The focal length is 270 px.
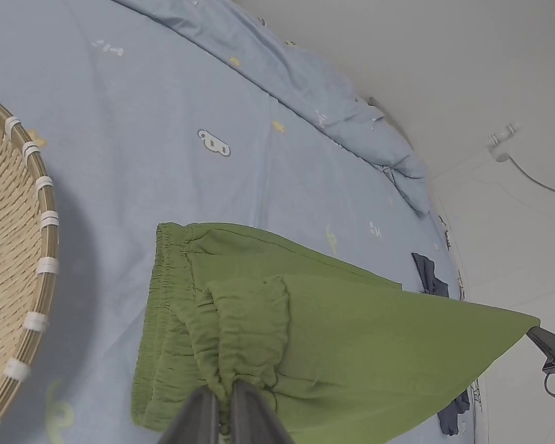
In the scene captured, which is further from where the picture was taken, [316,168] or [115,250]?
[316,168]

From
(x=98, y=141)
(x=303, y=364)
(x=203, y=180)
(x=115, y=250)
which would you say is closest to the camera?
(x=303, y=364)

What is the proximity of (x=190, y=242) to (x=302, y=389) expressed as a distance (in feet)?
0.567

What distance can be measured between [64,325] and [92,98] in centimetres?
25.7

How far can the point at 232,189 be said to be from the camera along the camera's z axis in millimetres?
333

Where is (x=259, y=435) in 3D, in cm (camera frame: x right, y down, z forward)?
(-0.2, 5.7, 5.8)

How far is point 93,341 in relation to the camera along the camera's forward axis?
0.498ft

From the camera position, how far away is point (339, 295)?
4.85 inches

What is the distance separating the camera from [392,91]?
1.559 meters

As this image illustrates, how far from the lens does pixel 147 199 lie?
0.797ft

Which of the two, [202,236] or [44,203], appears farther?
[202,236]

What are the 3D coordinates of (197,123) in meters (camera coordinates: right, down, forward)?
(-0.108, -0.142, 0.354)

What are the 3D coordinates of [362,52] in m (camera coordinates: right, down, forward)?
(0.512, -0.961, 1.397)

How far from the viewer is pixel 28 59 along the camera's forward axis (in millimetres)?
209

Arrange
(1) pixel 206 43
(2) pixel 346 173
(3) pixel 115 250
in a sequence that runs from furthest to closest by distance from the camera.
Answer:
(2) pixel 346 173
(1) pixel 206 43
(3) pixel 115 250

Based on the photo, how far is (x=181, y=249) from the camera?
224 millimetres

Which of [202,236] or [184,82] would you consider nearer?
[202,236]

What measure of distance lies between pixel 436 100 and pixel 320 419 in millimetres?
1988

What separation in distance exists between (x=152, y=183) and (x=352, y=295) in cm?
22.3

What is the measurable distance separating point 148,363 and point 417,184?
997 mm

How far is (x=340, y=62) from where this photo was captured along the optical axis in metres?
1.458

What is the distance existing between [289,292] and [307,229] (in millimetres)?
298

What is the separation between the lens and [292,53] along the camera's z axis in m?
0.690
